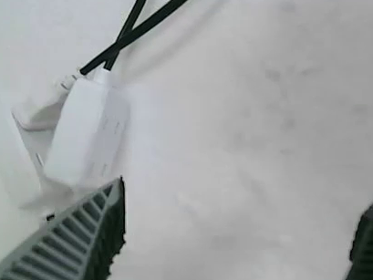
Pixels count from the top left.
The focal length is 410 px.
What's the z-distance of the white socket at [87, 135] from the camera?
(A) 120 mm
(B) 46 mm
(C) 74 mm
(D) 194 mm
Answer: (D) 194 mm
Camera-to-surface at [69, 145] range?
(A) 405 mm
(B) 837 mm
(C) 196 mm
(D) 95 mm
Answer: (C) 196 mm
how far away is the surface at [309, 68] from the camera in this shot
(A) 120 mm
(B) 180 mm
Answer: (B) 180 mm
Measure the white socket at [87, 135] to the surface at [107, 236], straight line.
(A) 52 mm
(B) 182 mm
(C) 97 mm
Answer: (C) 97 mm
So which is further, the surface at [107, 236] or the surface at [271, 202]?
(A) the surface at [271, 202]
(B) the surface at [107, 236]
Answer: (A) the surface at [271, 202]
